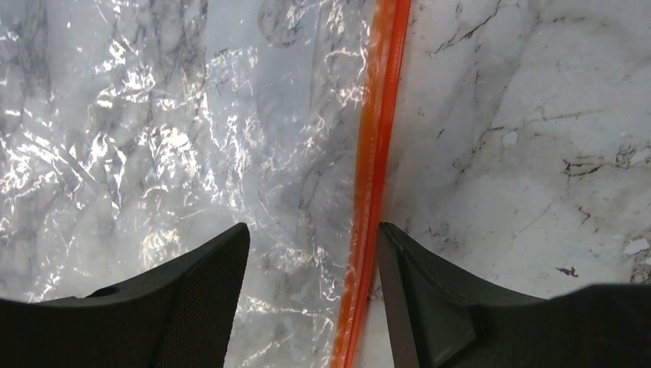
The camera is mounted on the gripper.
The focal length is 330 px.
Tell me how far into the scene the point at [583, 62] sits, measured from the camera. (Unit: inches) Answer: 4.7
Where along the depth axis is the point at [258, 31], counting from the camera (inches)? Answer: 5.8
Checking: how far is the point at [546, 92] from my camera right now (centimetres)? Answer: 12.5
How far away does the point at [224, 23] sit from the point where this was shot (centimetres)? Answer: 15.0
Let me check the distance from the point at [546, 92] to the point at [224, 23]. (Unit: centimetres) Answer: 13.8
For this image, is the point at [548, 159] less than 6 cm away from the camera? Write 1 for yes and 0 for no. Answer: 0
